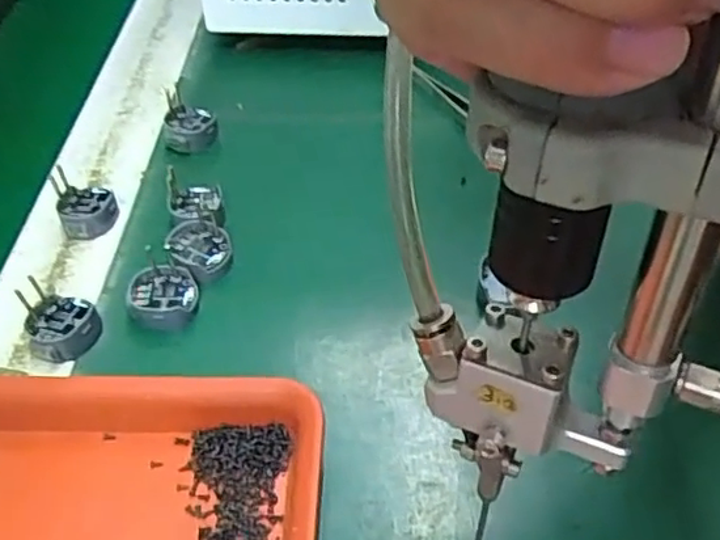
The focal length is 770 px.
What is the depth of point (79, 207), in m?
0.344
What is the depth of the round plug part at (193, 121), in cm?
39.7
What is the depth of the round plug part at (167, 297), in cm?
32.3
